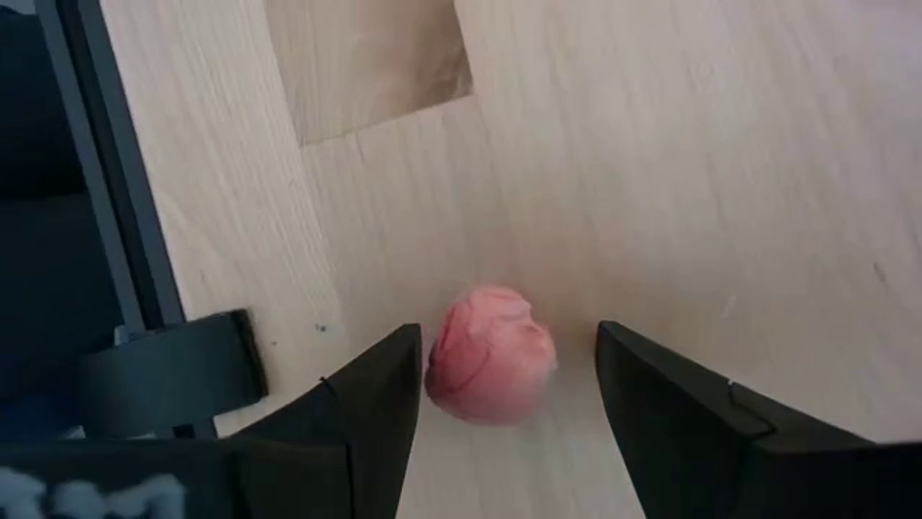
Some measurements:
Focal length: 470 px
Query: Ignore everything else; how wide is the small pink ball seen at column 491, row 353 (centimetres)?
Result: 2.5
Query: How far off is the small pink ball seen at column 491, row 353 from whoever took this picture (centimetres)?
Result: 9.6
